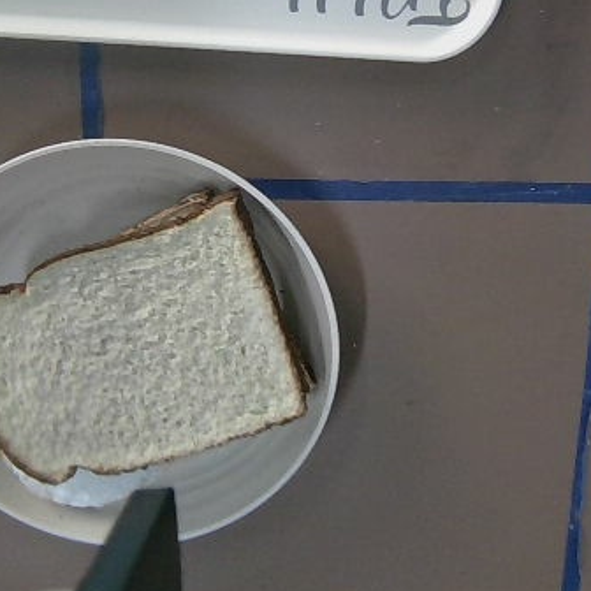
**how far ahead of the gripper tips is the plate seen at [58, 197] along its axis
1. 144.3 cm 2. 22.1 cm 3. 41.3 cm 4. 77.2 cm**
2

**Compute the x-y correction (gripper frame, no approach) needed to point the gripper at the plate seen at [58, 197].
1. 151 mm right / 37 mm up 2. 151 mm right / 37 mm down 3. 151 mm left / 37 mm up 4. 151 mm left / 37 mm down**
3

